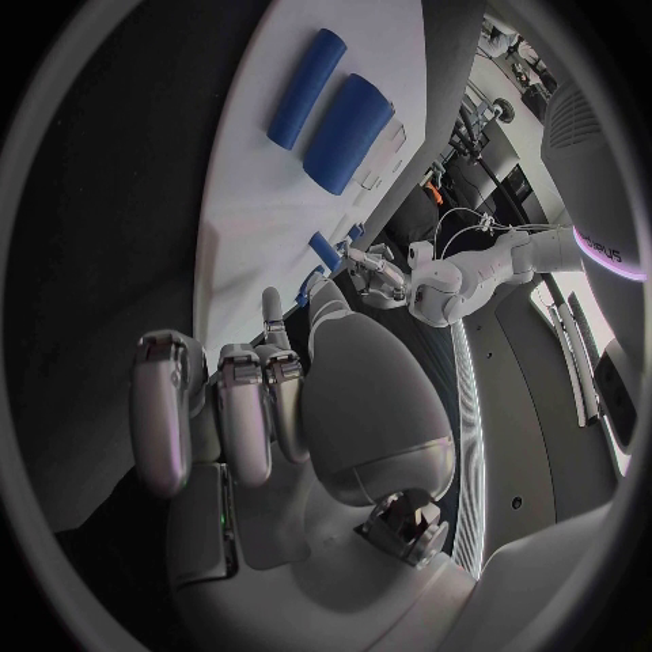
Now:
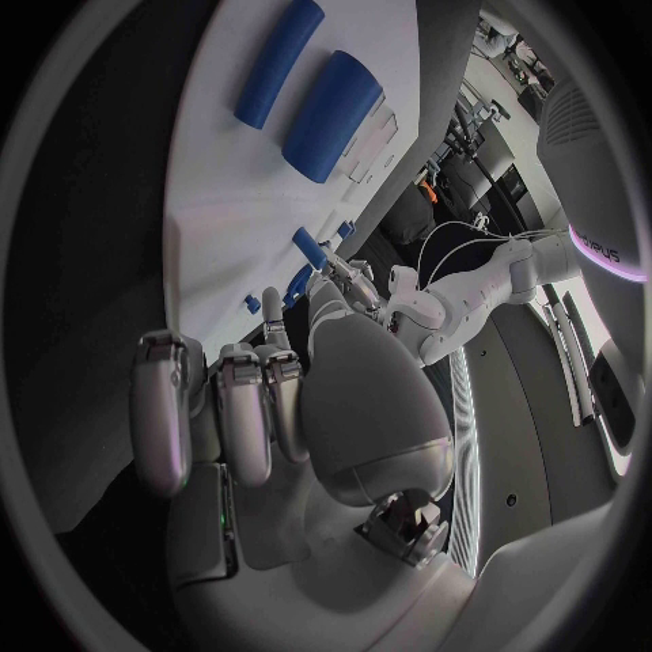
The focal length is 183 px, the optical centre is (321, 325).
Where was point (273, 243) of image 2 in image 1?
[293, 247]
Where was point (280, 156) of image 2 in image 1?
[301, 170]
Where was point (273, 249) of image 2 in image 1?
[292, 252]
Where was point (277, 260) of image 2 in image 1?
[295, 262]
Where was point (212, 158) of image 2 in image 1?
[245, 172]
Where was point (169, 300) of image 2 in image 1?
[198, 299]
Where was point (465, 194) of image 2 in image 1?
[470, 196]
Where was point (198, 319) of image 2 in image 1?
[224, 317]
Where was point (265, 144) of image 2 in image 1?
[289, 159]
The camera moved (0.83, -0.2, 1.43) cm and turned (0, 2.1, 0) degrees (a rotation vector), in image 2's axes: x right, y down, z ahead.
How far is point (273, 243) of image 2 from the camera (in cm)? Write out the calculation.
In image 1: (293, 247)
Lens distortion: too large to triangulate
Estimated depth ≈ 15.2 cm
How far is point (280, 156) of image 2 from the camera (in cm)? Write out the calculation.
In image 1: (301, 170)
Lens distortion: too large to triangulate
Estimated depth ≈ 9.8 cm
